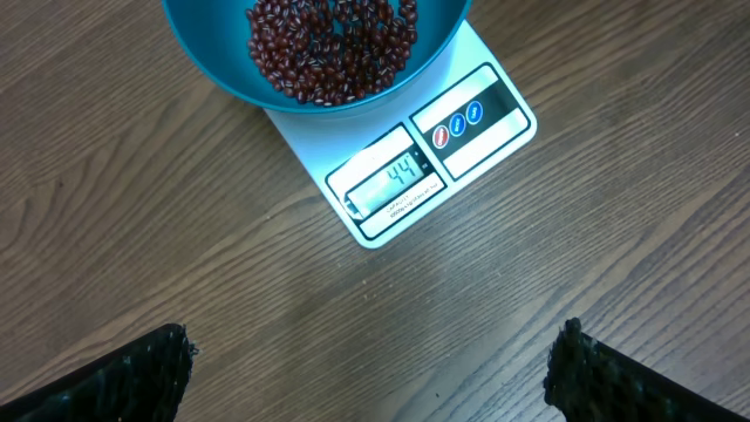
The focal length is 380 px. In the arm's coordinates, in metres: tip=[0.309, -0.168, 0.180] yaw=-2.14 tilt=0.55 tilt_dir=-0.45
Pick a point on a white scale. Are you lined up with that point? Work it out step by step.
White scale: at (394, 152)
Where the gripper would land: (392, 279)
Error right in the image ~ 0.001 m
Error up in the image ~ 0.090 m
Image right, in the arm's axes = (cos(yaw), sin(yaw)) = (cos(-2.14), sin(-2.14)) = (-0.539, -0.842)
Image up, in the arm's axes = (-sin(yaw), cos(yaw)) = (0.842, -0.539)
Move = error right * image right + error up * image up = 0.001 * (-0.539, -0.842) + 0.090 * (0.842, -0.539) = (0.075, -0.049) m
Target = tip + move = (0.309, -0.168) + (0.075, -0.049) = (0.384, -0.217) m
Distance to move = sqrt(0.075**2 + (-0.049)**2) = 0.090 m
Lined up (within 0.02 m)? 0.090 >= 0.02, so no
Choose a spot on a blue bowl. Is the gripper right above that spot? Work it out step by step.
Blue bowl: at (209, 22)
Where the gripper would land: (392, 279)
Error right in the image ~ -0.108 m
Error up in the image ~ 0.156 m
Image right, in the arm's axes = (cos(yaw), sin(yaw)) = (cos(-2.14), sin(-2.14)) = (-0.539, -0.842)
Image up, in the arm's axes = (-sin(yaw), cos(yaw)) = (0.842, -0.539)
Move = error right * image right + error up * image up = -0.108 * (-0.539, -0.842) + 0.156 * (0.842, -0.539) = (0.190, 0.007) m
Target = tip + move = (0.309, -0.168) + (0.190, 0.007) = (0.499, -0.161) m
Distance to move = sqrt(0.190**2 + 0.007**2) = 0.190 m
Lined up (within 0.02 m)? 0.190 >= 0.02, so no
